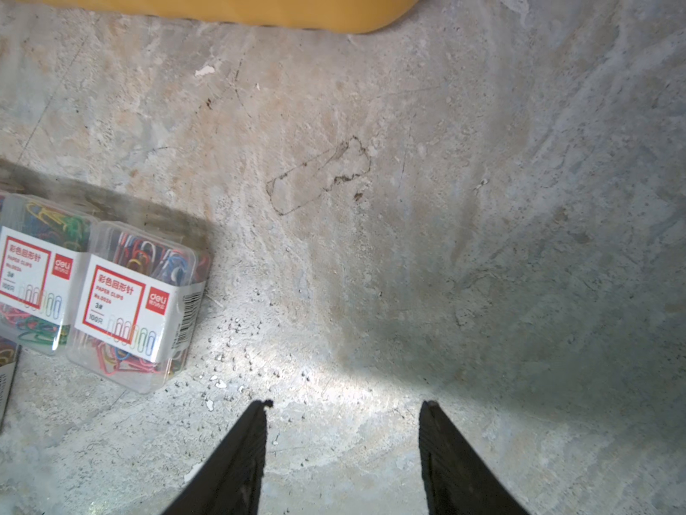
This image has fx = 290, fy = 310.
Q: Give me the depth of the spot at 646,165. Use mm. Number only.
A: 133
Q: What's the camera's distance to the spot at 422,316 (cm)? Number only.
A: 14.6
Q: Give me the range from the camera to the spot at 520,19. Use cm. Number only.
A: 13.8
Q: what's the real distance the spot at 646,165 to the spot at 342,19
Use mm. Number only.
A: 150
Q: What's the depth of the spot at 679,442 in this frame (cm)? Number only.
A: 13.4
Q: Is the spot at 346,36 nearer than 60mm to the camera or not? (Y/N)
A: N
